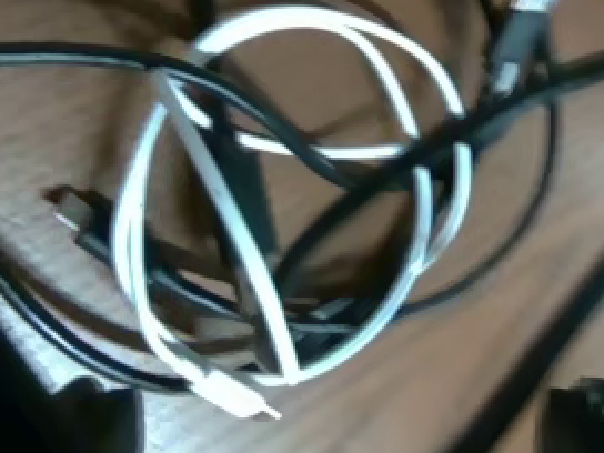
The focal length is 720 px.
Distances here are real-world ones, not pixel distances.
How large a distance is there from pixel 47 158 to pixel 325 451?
5.30 inches

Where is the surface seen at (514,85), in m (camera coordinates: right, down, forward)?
(0.067, -0.045, 0.222)

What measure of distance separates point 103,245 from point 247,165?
0.130 ft

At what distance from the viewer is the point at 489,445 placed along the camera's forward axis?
29.8 cm

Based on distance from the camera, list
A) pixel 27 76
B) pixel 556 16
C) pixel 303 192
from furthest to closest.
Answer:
pixel 556 16 → pixel 303 192 → pixel 27 76

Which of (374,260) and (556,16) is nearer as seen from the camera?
(374,260)

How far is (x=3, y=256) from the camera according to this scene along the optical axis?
16.6 centimetres

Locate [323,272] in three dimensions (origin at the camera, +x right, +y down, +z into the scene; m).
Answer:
(0.007, 0.013, 0.222)

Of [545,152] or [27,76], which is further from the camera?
[545,152]

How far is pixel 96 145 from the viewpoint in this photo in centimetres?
17.2

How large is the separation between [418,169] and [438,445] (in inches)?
4.66

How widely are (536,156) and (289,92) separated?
11.6cm

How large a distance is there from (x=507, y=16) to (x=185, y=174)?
4.11 inches

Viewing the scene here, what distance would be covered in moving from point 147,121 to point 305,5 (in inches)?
2.03

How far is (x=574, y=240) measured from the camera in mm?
298

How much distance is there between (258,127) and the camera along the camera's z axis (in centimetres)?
19.4

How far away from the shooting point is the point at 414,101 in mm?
225

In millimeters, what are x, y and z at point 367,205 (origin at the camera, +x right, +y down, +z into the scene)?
(21, -7, 223)

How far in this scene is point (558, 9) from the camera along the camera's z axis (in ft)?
0.835

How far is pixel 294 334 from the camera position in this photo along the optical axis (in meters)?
0.212

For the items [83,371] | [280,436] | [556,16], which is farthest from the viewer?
[556,16]

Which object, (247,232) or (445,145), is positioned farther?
(445,145)

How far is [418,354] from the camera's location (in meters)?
0.258
